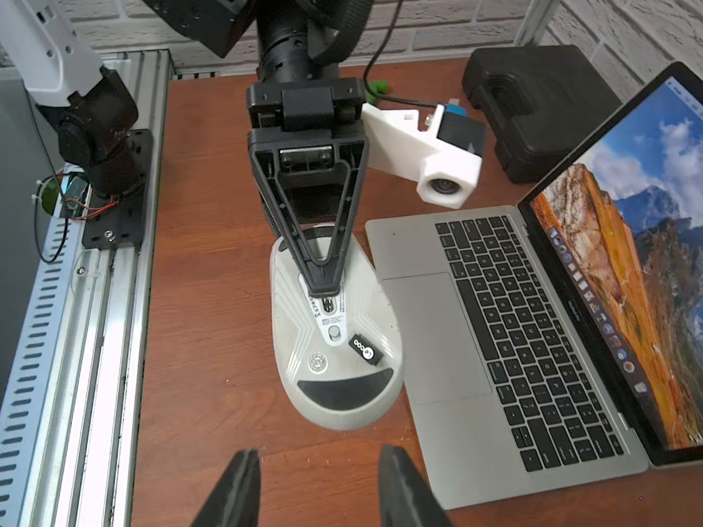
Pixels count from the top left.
the silver laptop at (x=629, y=321) left-right relation to gripper: right
the silver laptop at (x=629, y=321) depth: 36.3 centimeters
